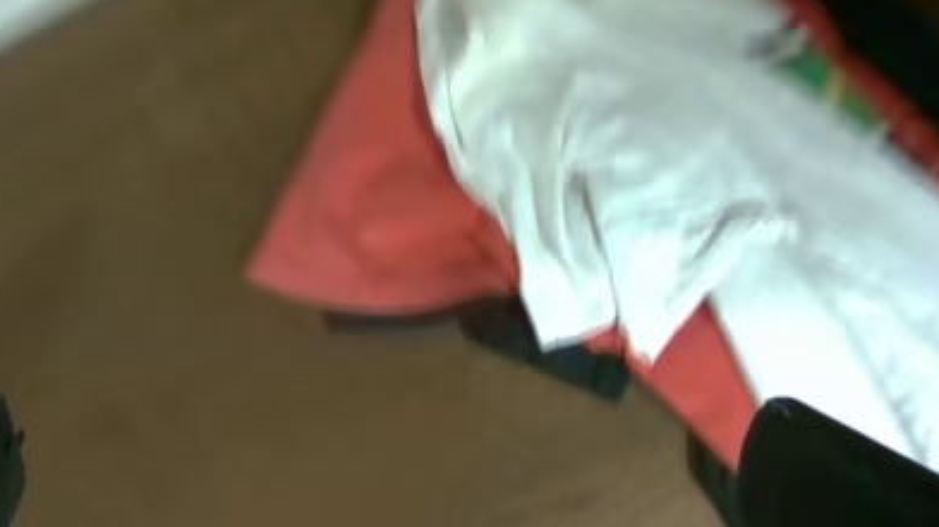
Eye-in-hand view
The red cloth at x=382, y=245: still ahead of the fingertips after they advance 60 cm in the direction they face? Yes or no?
no

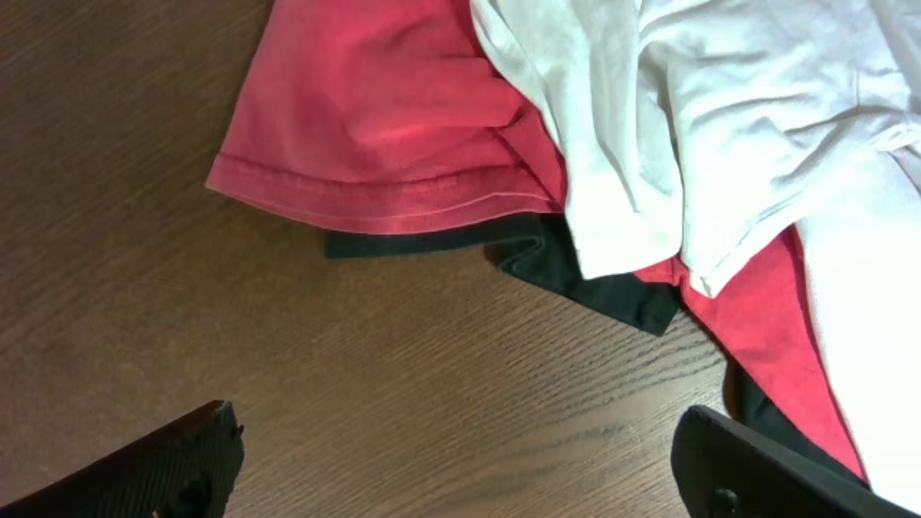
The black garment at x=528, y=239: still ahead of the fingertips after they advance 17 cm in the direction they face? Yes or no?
no

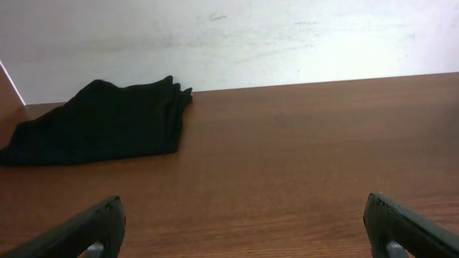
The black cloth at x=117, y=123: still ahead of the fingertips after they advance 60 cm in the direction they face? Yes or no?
no

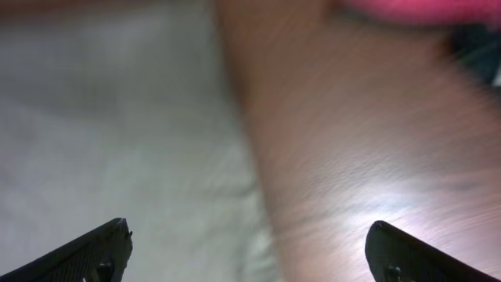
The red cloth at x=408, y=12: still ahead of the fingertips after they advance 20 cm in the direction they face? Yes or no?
no

